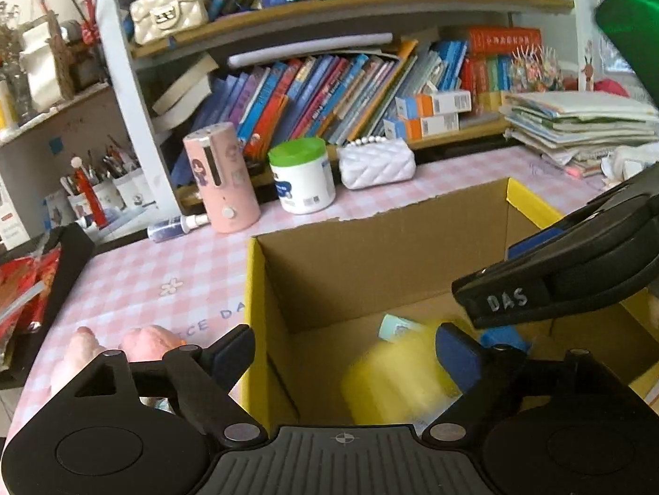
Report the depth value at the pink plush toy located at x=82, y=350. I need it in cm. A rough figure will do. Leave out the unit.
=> 25
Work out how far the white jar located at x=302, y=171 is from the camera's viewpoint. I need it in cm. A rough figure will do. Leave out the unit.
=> 52
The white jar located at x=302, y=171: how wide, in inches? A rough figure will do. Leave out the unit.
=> 4
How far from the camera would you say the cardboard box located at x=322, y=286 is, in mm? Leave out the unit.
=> 318
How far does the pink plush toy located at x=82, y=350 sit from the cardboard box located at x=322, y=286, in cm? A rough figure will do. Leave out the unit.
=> 25
